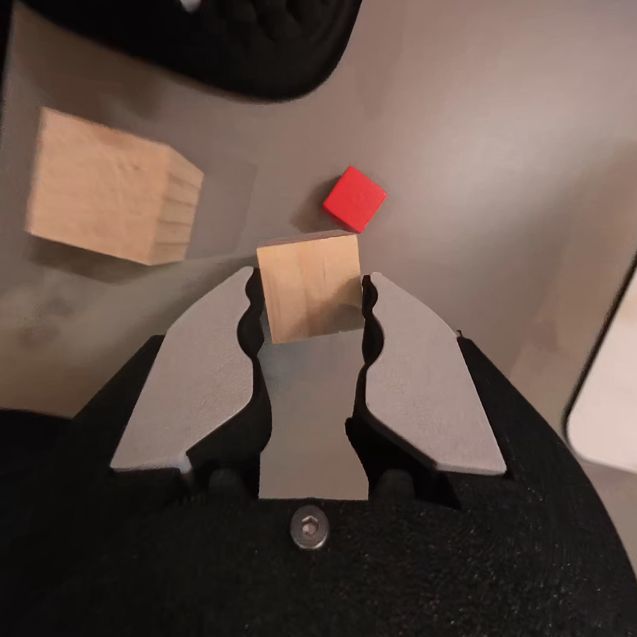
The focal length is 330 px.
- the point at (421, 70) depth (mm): 179
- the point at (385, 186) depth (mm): 193
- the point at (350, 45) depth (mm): 173
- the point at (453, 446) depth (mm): 67
